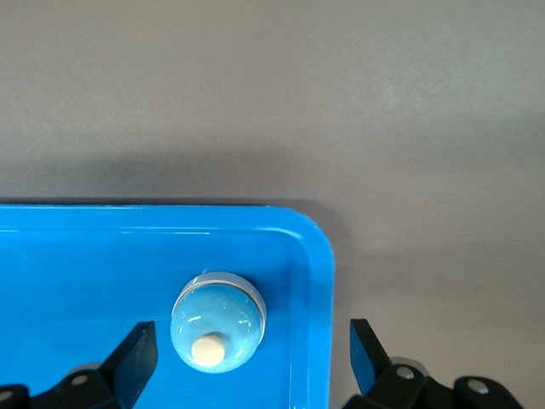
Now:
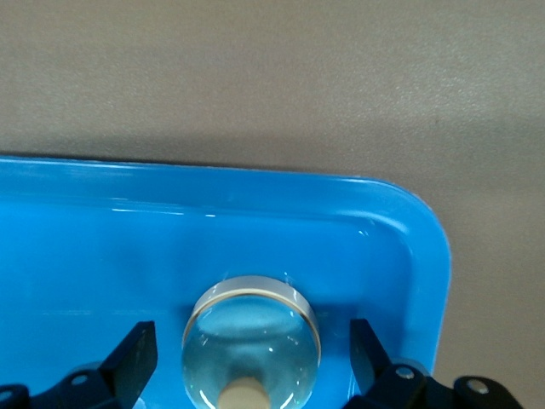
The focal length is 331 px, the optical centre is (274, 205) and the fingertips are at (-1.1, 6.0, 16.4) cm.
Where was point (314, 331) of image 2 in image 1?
[259, 306]
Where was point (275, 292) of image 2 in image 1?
[231, 282]
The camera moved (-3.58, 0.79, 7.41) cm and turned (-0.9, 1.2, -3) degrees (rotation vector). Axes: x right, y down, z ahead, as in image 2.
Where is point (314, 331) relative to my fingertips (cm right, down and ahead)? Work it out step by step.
Match in image 1: (259, 306)
Lens distortion: small
With the camera's turn undone = (259, 306) rotated by (0.9, -1.2, 3) degrees = (247, 299)
Parallax in x = 247 - 314 = -67 px
Pixels from centre = 247 - 274 = -27 px
Depth = (focal length × move right - pixels from centre × move ahead) / parallax = (331 × (-3.58) - (-27) × 7.41) / (-67) = (-1184.98 - (-200.07)) / (-67) = -984.91 / (-67) = 14.7 cm
Right of the camera = (x - centre x) × depth / focal length = (314 - 274) × 14.7 / 331 = 1.8 cm
Down from the camera = (y - centre y) × depth / focal length = (331 - 205) × 14.7 / 331 = 5.6 cm
From the fingertips = (right, down, depth) - fingertips = (1.8, 5.6, 14.7) - (-1.1, 6.0, 16.4) = (2.9, -0.4, -1.7) cm
Between the fingers? maybe
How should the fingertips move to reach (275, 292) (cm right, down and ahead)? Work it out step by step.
Match in image 1: (231, 282)
Lens distortion: small
With the camera's turn undone = (231, 282) rotated by (0.9, -1.2, 3) degrees = (220, 274)
Parallax in x = 220 - 275 = -55 px
Pixels from centre = 220 - 274 = -54 px
Depth = (focal length × move right - pixels from centre × move ahead) / parallax = (331 × (-3.58) - (-54) × 7.41) / (-55) = (-1184.98 - (-400.14)) / (-55) = -784.84 / (-55) = 14.3 cm
Right of the camera = (x - centre x) × depth / focal length = (275 - 274) × 14.3 / 331 = 0.0 cm
Down from the camera = (y - centre y) × depth / focal length = (292 - 205) × 14.3 / 331 = 3.8 cm
From the fingertips = (right, down, depth) - fingertips = (0.0, 3.8, 14.3) - (-1.1, 6.0, 16.4) = (1.1, -2.2, -2.1) cm
Between the fingers? no
